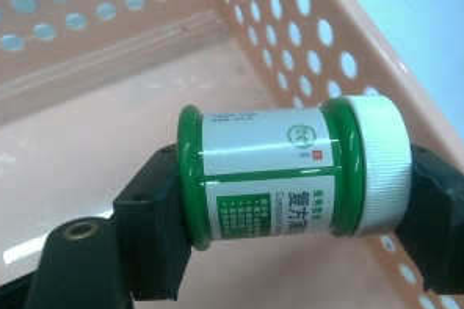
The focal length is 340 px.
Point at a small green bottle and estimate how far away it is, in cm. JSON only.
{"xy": [298, 170], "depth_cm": 7.4}
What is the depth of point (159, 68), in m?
0.184
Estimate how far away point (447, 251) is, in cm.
6.6
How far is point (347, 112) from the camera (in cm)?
7.9
